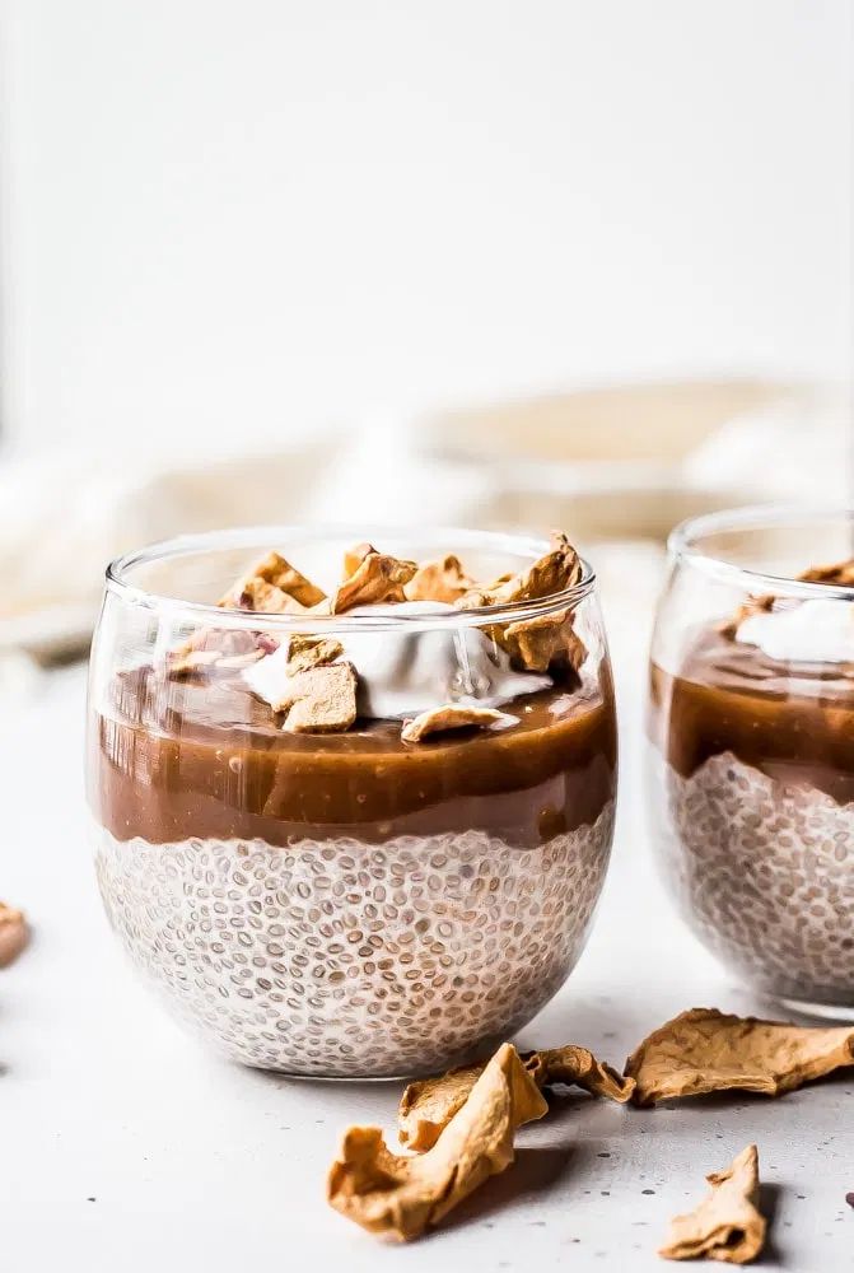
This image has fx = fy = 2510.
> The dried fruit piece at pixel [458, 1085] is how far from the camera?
0.406 meters.
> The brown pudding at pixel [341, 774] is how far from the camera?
0.389 meters.
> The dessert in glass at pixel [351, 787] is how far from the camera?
0.389 meters.
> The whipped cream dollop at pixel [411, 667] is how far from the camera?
0.393 meters.
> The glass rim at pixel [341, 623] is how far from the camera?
0.390 meters.
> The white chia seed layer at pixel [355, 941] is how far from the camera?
0.396 meters.
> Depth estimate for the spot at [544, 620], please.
0.405 meters.
